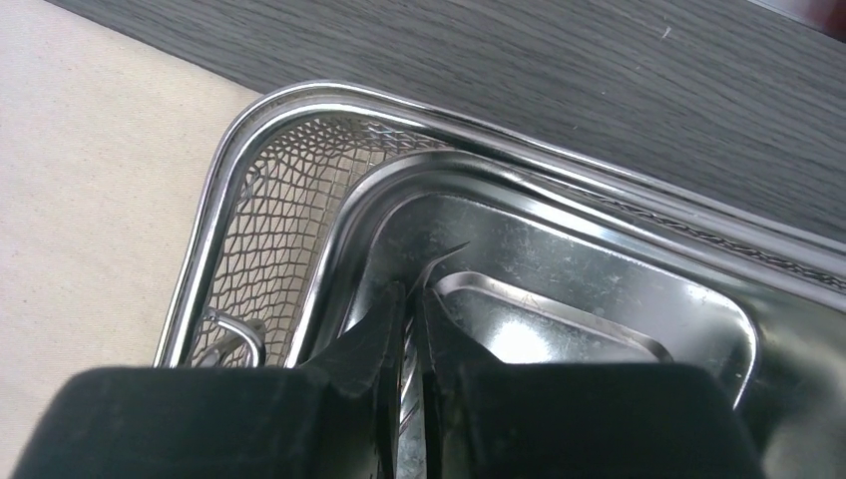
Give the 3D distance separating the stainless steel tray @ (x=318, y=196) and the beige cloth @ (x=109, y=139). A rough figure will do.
0.08 metres
